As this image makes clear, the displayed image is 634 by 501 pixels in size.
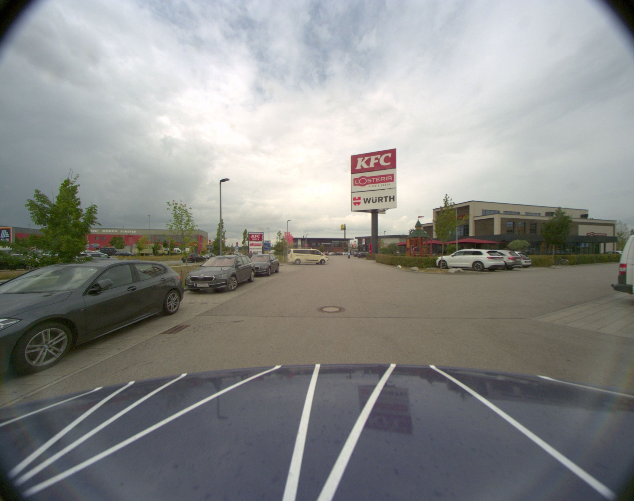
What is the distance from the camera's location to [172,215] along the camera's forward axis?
15549mm

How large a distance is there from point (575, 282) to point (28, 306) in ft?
61.8

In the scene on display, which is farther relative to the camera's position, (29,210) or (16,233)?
(16,233)

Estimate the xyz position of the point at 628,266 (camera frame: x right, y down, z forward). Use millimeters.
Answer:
(8361, 369, 6001)

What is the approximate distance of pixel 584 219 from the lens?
37.4m

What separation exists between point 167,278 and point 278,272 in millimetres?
11632

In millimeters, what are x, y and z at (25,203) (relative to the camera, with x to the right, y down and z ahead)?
(-10985, -1857, 8362)

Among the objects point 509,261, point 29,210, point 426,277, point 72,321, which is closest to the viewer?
point 72,321

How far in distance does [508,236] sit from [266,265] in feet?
95.8

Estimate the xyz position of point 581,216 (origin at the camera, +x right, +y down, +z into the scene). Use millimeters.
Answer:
(50628, -6993, 42894)

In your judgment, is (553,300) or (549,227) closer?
(553,300)

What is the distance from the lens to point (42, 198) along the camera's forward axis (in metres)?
8.65

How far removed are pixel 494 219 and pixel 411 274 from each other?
25.8 m

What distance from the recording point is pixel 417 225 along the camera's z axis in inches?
1002

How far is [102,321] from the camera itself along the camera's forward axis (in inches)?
152

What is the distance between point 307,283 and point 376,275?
5.63 metres

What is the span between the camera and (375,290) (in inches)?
373

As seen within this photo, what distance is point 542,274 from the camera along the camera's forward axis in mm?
15321

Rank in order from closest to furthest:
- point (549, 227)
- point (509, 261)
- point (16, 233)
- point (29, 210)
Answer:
point (29, 210)
point (509, 261)
point (549, 227)
point (16, 233)

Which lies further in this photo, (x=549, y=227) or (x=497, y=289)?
(x=549, y=227)

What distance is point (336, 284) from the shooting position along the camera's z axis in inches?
454

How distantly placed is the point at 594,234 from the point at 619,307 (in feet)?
166

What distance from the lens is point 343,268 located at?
70.7 feet
